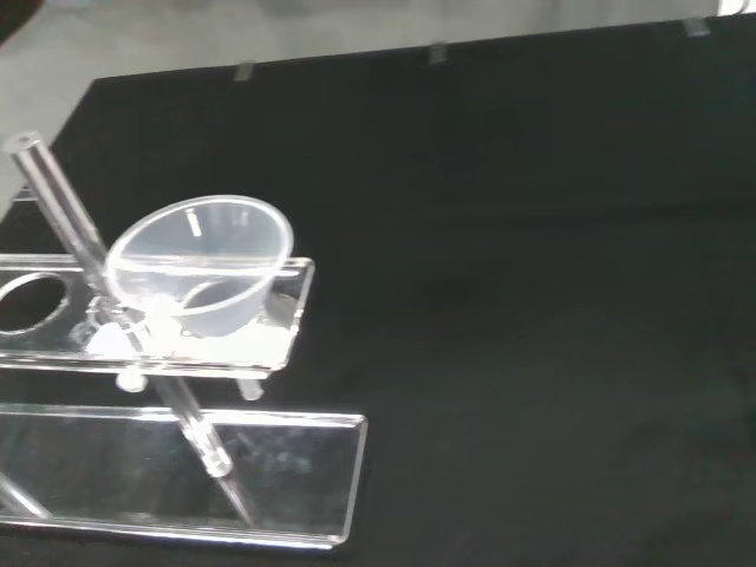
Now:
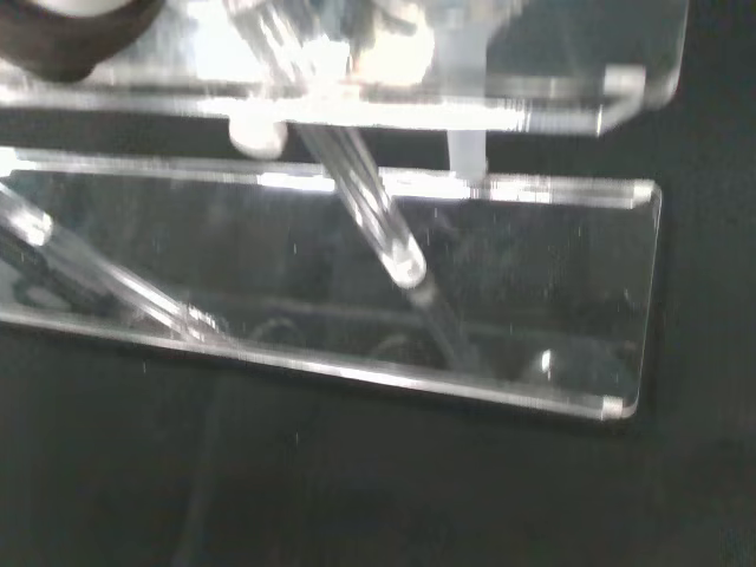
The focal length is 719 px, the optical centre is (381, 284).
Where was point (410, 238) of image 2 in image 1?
[220, 446]
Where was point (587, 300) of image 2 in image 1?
[324, 480]
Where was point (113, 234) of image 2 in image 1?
[21, 455]
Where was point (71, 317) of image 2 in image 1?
out of view
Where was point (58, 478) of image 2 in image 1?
out of view
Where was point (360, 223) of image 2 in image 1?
[186, 435]
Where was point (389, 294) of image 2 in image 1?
[207, 484]
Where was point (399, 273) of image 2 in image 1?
[213, 469]
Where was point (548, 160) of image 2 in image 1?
[308, 399]
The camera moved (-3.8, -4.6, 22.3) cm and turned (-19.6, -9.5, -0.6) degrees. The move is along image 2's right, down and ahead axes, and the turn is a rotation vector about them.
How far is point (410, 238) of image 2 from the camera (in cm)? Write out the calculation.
Same point in image 1: (220, 446)
Lens distortion: small
Corrected for the turn = (220, 446) rotated by (19.6, 9.5, 0.6) degrees = (344, 195)
Disparity in x = 344 − 410 = -66 px
Pixels from centre = 344 − 381 = -37 px
Depth = (focal length × move right − pixels from centre × move ahead) / disparity = (719 × (-3.8) − (-37) × 22.3) / (-66) = (-2732.2 − (-825.1)) / (-66) = -1907.1 / (-66) = 28.9 cm
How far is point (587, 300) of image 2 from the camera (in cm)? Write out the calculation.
Same point in image 1: (324, 480)
Lens distortion: small
Corrected for the turn = (324, 480) rotated by (19.6, 9.5, 0.6) degrees = (444, 229)
Disparity in x = 444 − 587 = -143 px
Pixels from centre = 444 − 381 = 63 px
Depth = (focal length × move right − pixels from centre × move ahead) / disparity = (719 × (-3.8) − 63 × 22.3) / (-143) = (-2732.2 − 1404.9) / (-143) = -4137.1 / (-143) = 28.9 cm
